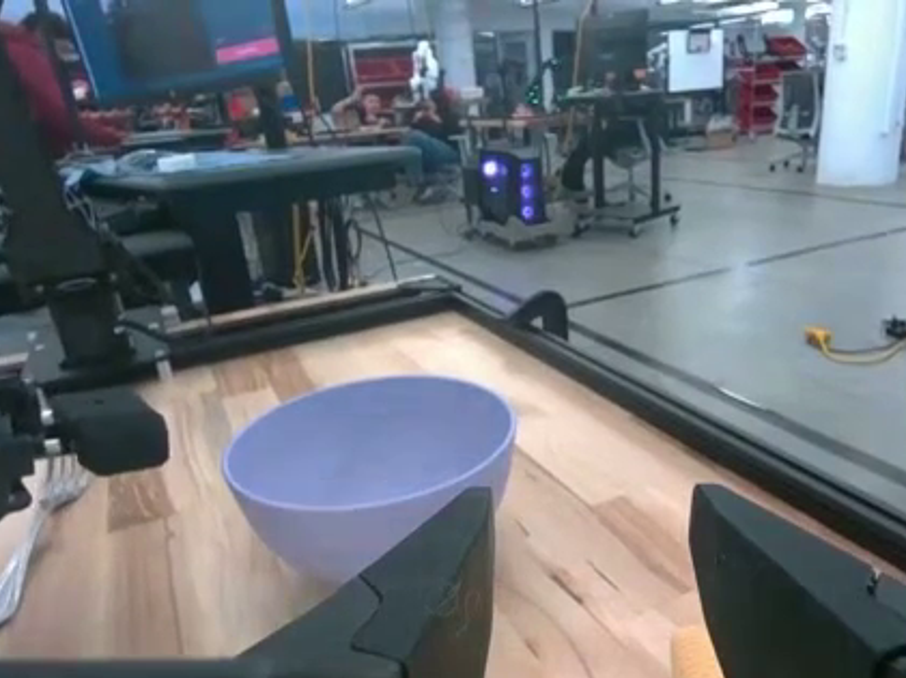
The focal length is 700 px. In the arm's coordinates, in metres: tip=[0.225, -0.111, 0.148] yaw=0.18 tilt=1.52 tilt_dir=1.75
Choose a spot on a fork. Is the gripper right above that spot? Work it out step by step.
Fork: pixel (5, 588)
Going straight down, the gripper lands: below the image
Offset right in the image: about -0.301 m
Offset up in the image: about 0.212 m
Image right, in the arm's axes = (cos(yaw), sin(yaw)) = (cos(0.18), sin(0.18)) = (0.984, 0.179)
Image up, in the arm's axes = (-sin(yaw), cos(yaw)) = (-0.179, 0.984)
Move = offset right * image right + offset up * image up = -0.301 * (0.984, 0.179) + 0.212 * (-0.179, 0.984) = (-0.334, 0.155) m
New position = tip + move = (0.225, -0.111) + (-0.334, 0.155) = (-0.109, 0.044) m
Distance to move = sqrt((-0.334)^2 + 0.155^2) = 0.368 m
Lined up (within 0.02 m)? 0.368 >= 0.02, so no
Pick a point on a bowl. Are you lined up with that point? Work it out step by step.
Bowl: pixel (366, 468)
Going straight down, the gripper lands: below the image
Offset right in the image: about -0.111 m
Offset up in the image: about 0.278 m
Image right, in the arm's axes = (cos(yaw), sin(yaw)) = (cos(0.18), sin(0.18)) = (0.984, 0.179)
Image up, in the arm's axes = (-sin(yaw), cos(yaw)) = (-0.179, 0.984)
Move = offset right * image right + offset up * image up = -0.111 * (0.984, 0.179) + 0.278 * (-0.179, 0.984) = (-0.159, 0.254) m
New position = tip + move = (0.225, -0.111) + (-0.159, 0.254) = (0.066, 0.143) m
Distance to move = sqrt((-0.159)^2 + 0.254^2) = 0.300 m
Lined up (within 0.02 m)? 0.300 >= 0.02, so no
